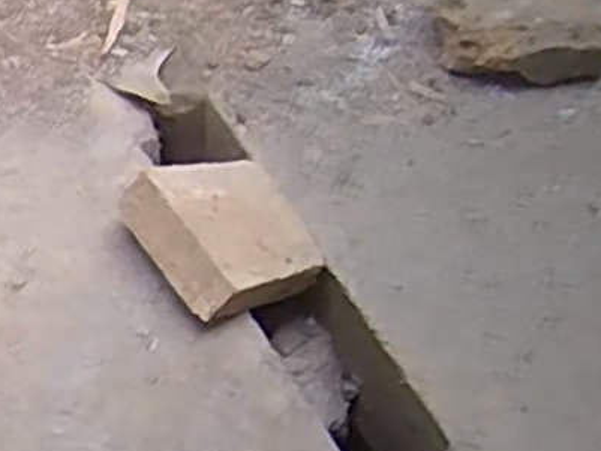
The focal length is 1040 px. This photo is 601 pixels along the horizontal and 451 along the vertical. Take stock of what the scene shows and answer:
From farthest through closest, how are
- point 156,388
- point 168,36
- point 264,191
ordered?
point 168,36, point 264,191, point 156,388

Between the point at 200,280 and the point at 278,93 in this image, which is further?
the point at 278,93

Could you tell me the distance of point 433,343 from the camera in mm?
373

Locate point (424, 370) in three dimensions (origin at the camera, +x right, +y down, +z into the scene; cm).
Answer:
(4.3, 5.1, 36.8)

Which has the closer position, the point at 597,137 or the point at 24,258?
the point at 24,258

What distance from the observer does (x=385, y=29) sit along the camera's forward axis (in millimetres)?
443

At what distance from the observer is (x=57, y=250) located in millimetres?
380

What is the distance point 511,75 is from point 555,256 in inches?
3.14

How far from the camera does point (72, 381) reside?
35.2 centimetres

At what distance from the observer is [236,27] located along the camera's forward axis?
0.437 meters

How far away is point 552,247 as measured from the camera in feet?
1.294

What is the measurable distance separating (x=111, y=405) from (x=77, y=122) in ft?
0.399

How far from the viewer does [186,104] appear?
0.434 metres

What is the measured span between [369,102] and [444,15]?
45 millimetres

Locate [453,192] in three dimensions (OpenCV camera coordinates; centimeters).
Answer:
(5.8, -1.3, 40.5)

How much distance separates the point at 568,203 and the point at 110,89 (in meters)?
0.186

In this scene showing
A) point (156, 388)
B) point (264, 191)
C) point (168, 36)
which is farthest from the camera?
point (168, 36)

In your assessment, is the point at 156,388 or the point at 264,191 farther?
the point at 264,191

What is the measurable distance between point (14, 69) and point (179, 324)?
13.4 centimetres

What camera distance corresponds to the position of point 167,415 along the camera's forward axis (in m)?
0.348

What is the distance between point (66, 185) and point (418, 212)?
0.444 ft

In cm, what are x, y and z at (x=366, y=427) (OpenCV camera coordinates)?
(2.6, 8.0, 41.6)

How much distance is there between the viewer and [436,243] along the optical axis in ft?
1.285
